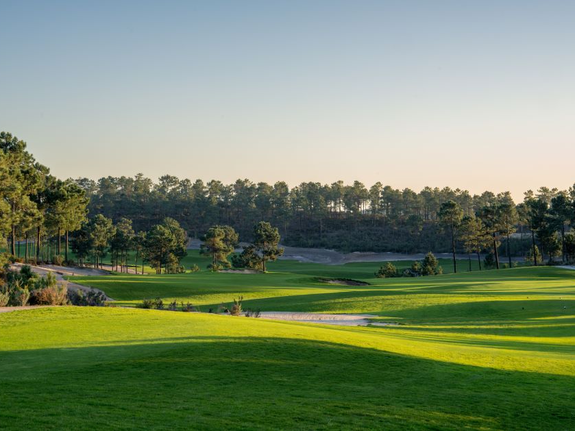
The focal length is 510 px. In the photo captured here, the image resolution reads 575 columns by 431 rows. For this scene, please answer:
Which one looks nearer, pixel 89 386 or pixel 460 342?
pixel 89 386

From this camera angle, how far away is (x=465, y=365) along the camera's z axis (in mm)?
14010

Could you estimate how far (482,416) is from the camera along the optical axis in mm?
9439

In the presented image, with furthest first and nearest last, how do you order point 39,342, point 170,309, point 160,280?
point 160,280 → point 170,309 → point 39,342

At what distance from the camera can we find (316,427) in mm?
8312

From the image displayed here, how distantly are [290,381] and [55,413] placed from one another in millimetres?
4914

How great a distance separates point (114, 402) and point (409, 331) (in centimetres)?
1901

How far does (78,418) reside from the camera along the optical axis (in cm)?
797

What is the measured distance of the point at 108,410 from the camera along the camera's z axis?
27.5 feet

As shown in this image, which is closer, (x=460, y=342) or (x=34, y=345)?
(x=34, y=345)

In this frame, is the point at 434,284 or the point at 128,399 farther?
the point at 434,284

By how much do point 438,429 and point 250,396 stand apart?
3.47 m

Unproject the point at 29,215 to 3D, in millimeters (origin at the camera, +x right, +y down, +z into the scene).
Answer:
(-30045, 11, 59763)

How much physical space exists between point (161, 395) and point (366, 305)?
96.3 ft

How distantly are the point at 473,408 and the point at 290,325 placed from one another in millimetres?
11888

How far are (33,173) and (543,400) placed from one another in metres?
59.3

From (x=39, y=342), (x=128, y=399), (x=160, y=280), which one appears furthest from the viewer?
(x=160, y=280)

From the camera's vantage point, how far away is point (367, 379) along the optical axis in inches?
468

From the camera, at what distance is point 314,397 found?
10093mm

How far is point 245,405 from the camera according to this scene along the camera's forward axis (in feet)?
30.3

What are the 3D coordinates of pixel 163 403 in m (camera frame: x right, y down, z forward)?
(-2.18, 3.31, 9.01)

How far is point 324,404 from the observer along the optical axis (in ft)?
31.6

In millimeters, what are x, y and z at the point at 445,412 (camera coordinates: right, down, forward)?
(2941, 3668, 9548)
